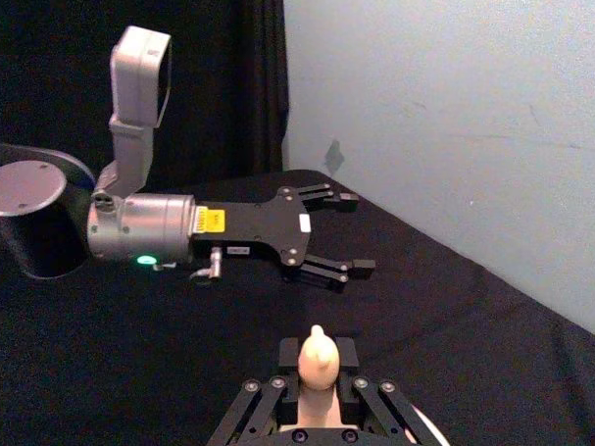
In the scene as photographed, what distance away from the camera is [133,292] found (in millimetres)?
443

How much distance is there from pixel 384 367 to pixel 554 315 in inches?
8.33

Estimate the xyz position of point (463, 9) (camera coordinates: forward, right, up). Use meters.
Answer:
(0.458, 0.197, 0.255)

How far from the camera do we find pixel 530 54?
0.401m

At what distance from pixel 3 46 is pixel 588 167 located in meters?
0.882

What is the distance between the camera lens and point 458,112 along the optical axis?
1.624 feet

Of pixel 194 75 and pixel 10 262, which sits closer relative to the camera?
pixel 10 262

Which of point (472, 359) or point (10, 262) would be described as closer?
point (472, 359)

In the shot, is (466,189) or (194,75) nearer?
(466,189)

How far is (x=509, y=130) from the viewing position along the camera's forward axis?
1.439 ft

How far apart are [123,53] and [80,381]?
0.277 metres

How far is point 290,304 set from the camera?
435 mm

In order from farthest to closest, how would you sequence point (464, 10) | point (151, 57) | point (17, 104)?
1. point (17, 104)
2. point (464, 10)
3. point (151, 57)

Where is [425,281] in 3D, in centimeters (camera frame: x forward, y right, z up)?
(47.4, 15.8, -7.3)

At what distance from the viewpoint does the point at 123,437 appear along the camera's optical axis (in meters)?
0.283

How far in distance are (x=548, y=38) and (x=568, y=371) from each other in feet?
1.055

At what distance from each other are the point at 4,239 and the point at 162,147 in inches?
24.13

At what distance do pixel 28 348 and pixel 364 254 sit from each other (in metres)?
0.393

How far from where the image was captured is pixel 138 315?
408 mm

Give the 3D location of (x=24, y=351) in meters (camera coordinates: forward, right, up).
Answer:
(0.354, -0.254, -0.119)

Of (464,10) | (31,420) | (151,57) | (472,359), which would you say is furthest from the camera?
(464,10)

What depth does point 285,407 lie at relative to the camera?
0.128 meters

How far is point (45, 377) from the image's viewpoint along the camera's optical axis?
32.8 cm
